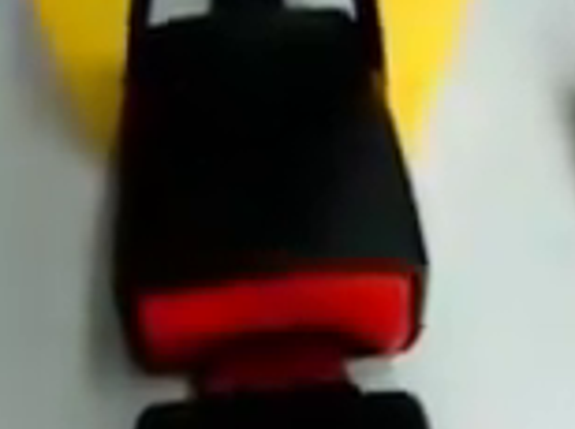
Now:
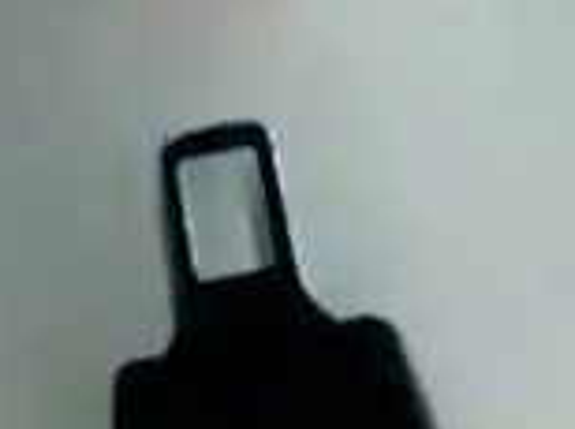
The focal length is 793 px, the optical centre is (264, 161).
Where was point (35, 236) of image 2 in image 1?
out of view
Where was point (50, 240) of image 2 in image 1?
out of view
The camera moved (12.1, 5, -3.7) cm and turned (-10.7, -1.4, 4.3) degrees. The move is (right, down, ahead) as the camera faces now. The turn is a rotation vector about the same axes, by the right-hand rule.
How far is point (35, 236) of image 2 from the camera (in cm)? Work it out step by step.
Same point in image 1: out of view, so can't triangulate
Estimated depth ≈ 15.5 cm
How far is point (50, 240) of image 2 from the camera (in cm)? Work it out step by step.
Same point in image 1: out of view, so can't triangulate
Estimated depth ≈ 15.4 cm
